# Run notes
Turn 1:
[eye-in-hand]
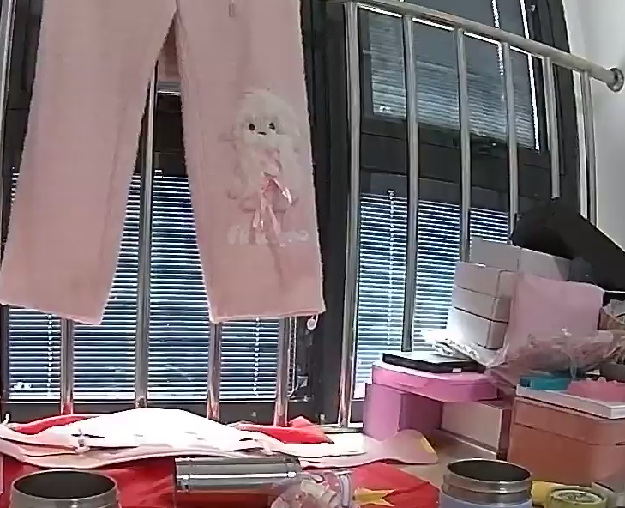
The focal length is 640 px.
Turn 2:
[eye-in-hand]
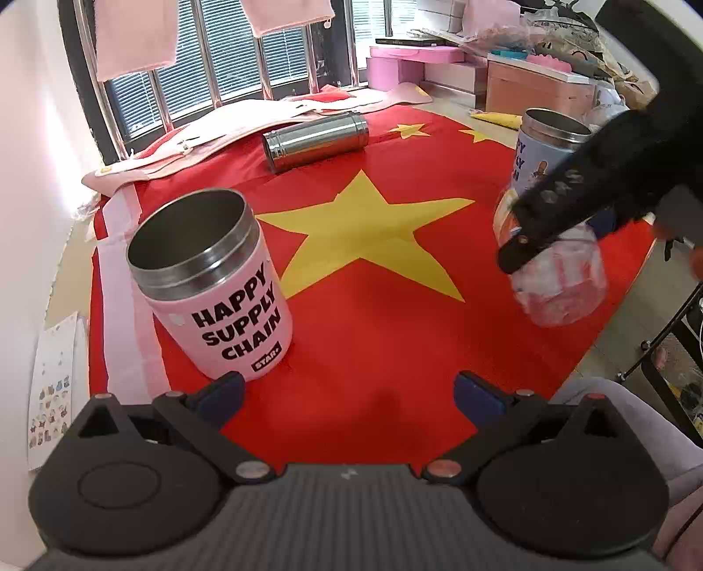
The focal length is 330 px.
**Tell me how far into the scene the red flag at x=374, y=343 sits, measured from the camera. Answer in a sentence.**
As far as I can tell, the red flag at x=374, y=343 is 23.1 centimetres from the camera.

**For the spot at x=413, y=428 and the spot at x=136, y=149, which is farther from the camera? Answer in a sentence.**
When the spot at x=413, y=428 and the spot at x=136, y=149 are compared by camera distance, the farther is the spot at x=136, y=149.

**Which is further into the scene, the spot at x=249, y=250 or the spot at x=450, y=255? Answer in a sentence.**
Ranking the spot at x=249, y=250 and the spot at x=450, y=255 by depth, the farther comes out as the spot at x=450, y=255.

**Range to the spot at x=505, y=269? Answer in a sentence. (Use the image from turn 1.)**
The distance from the camera to the spot at x=505, y=269 is 117.7 centimetres.

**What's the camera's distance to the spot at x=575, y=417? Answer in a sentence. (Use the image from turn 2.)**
Seen from the camera, the spot at x=575, y=417 lies at a depth of 6.8 centimetres.

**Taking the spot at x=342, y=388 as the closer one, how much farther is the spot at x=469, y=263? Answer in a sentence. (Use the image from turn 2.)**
The depth offset of the spot at x=469, y=263 relative to the spot at x=342, y=388 is 6.6 centimetres.

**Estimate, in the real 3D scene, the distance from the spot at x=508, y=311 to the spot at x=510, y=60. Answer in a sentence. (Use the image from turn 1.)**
The spot at x=508, y=311 and the spot at x=510, y=60 sit about 68.7 centimetres from each other.

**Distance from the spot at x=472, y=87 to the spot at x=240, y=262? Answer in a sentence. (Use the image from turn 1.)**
A string stretched from the spot at x=240, y=262 to the spot at x=472, y=87 would measure 73.7 centimetres.

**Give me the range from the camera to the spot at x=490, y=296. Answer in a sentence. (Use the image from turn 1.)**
The depth of the spot at x=490, y=296 is 115.4 centimetres.

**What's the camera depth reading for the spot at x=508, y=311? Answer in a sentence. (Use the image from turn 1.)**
The photo places the spot at x=508, y=311 at a depth of 111.2 centimetres.

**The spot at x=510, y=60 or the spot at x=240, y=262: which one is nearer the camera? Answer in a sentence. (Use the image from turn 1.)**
Looking at the spot at x=510, y=60 and the spot at x=240, y=262, the camera sits closer to the spot at x=240, y=262.

